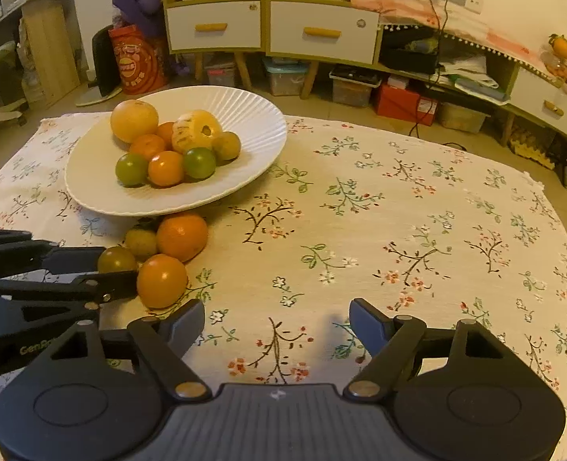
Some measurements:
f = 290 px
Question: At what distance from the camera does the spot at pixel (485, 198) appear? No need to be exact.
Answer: Approx. 10 inches.

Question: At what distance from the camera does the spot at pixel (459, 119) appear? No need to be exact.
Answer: Approx. 38 inches.

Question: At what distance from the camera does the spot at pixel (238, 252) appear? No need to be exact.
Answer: Approx. 8 inches.

